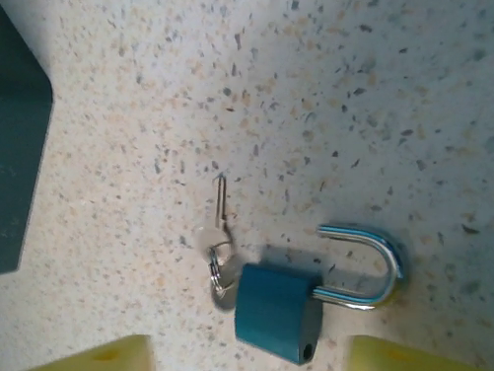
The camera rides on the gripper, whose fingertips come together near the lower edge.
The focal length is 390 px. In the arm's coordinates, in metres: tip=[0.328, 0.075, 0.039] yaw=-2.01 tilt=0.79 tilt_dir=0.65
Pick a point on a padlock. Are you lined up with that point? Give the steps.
Padlock: at (277, 314)
Spot straight below the gripper: (289, 332)
Error right in the image ≈ -0.004 m
Error up in the image ≈ 0.004 m
Image right, in the arm's axes = (cos(yaw), sin(yaw)) = (cos(-2.01), sin(-2.01)) = (-0.425, -0.905)
Image up, in the arm's axes = (-sin(yaw), cos(yaw)) = (0.905, -0.425)
Move = error right * image right + error up * image up = -0.004 * (-0.425, -0.905) + 0.004 * (0.905, -0.425) = (0.005, 0.002) m
Goal = tip + move = (0.328, 0.075) + (0.005, 0.002) = (0.333, 0.077) m
Distance to move = sqrt(0.005^2 + 0.002^2) = 0.005 m
Lined up (within 0.02 m)? 0.005 < 0.02, so yes
